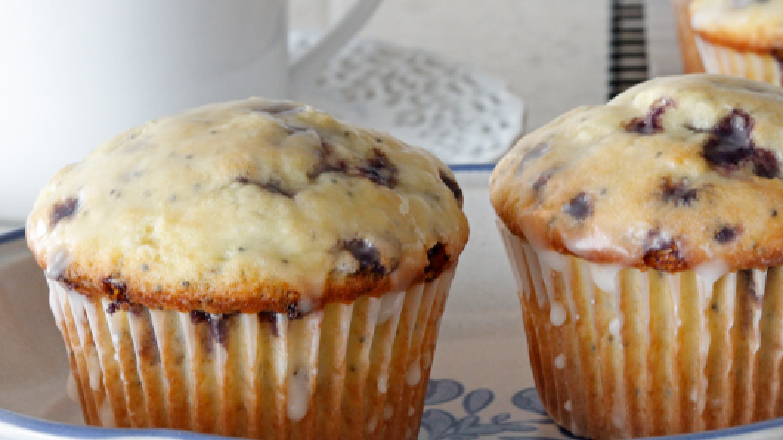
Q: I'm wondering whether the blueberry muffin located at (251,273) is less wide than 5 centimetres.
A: No.
